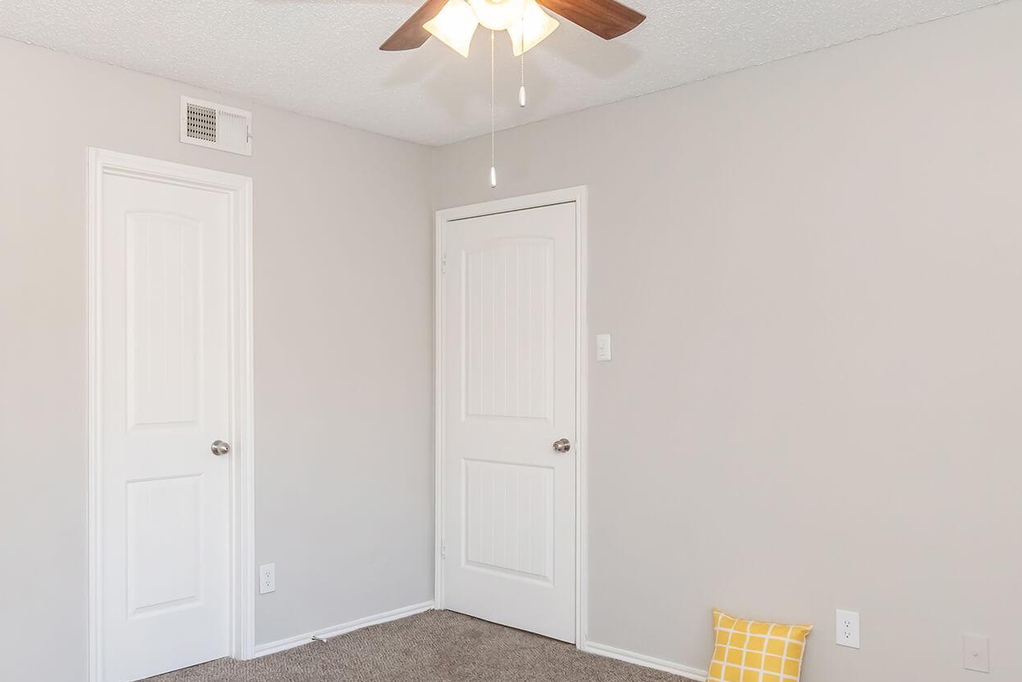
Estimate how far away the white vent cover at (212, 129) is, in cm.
377.1
